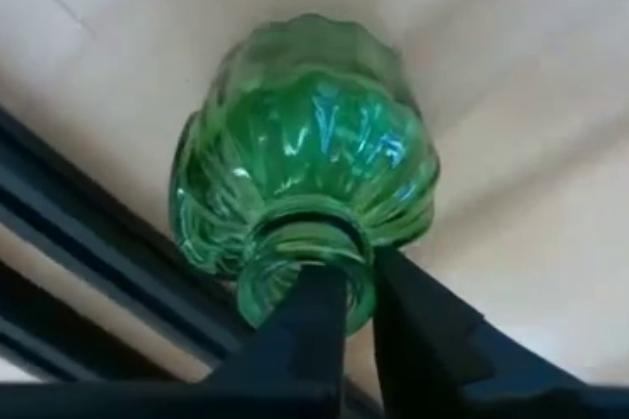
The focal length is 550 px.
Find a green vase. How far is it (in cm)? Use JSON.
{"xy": [306, 168], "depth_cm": 10.8}
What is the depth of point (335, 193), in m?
0.109
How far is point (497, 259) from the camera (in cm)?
21.1
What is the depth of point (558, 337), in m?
0.236
